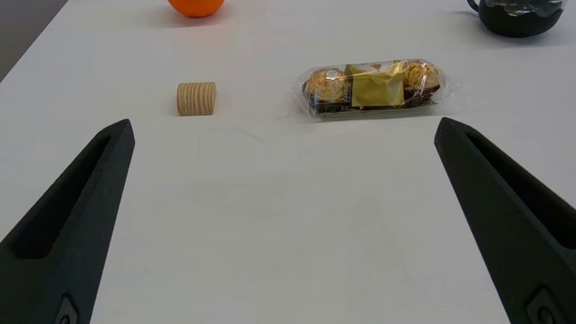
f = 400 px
**Question:** Please report the distance between the lens and the point at (169, 144). Reply in plain English.
**Answer:** Along the camera's viewing axis, the point at (169, 144) is 31.1cm out.

**Question:** depth from camera for the point at (233, 9)
Reply in plain English.
**Answer:** In camera coordinates, the point at (233, 9) has a depth of 50.0cm.

**Question:** Between the point at (357, 75) and the point at (176, 10), which is nearer the lens? Reply in plain English.
**Answer:** Looking at the point at (176, 10) and the point at (357, 75), what sits nearer the lens is the point at (357, 75).

